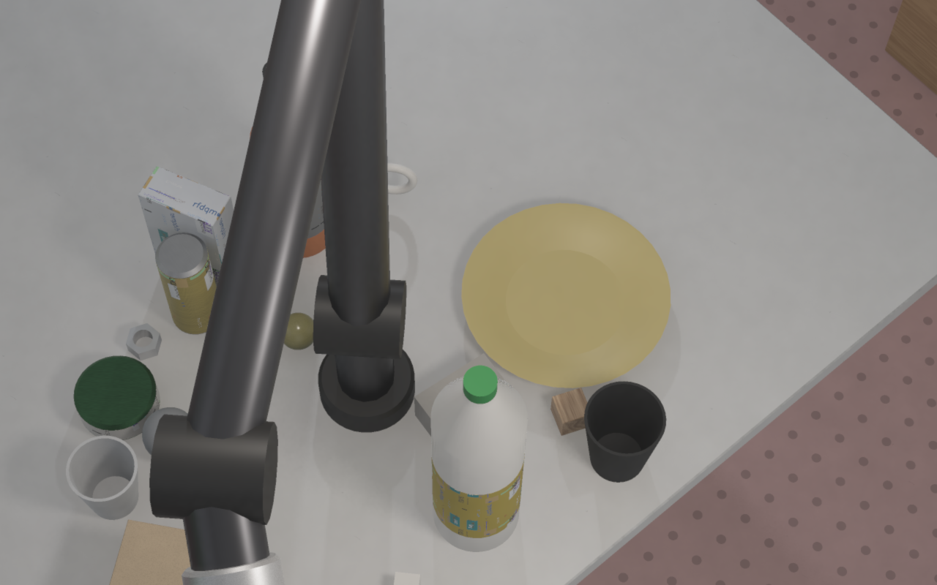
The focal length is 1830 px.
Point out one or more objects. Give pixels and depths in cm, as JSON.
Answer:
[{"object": "cup", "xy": [623, 429], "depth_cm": 189.7}, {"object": "can", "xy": [116, 397], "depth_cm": 188.4}]

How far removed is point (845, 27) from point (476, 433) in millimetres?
1678

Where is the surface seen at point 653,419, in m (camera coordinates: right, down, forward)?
(0.186, 0.128, 1.842)

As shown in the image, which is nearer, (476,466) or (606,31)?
(476,466)

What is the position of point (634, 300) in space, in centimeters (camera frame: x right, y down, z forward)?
(17.8, 0.8, 197.3)

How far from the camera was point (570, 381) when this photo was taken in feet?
6.28

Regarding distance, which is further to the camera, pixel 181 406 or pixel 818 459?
pixel 818 459

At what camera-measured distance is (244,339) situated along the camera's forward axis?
1337mm

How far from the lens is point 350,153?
1548mm

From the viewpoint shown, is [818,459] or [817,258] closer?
[817,258]

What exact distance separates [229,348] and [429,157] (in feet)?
2.50

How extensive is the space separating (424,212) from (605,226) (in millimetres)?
201

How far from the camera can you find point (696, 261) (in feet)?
6.58

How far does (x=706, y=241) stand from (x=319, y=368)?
1.480ft

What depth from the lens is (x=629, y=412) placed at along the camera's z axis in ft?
6.13

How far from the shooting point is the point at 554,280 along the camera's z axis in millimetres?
1988

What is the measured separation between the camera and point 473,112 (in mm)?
2094

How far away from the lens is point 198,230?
1854 mm
